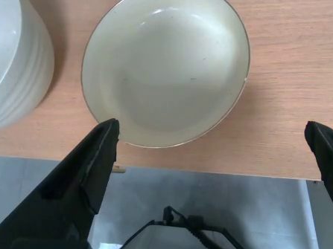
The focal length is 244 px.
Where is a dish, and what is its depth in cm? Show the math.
Location: (167, 71)
Edge pixels: (81, 74), (247, 74)
Span in the image = 247 - 81 = 166 px
Actual span ≈ 14.5 cm
Depth = focal length · actual span / span in the image = 244 · 14.5 / 166 = 21.3 cm
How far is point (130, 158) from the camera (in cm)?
21.6
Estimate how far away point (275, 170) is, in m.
0.19
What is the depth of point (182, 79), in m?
0.23
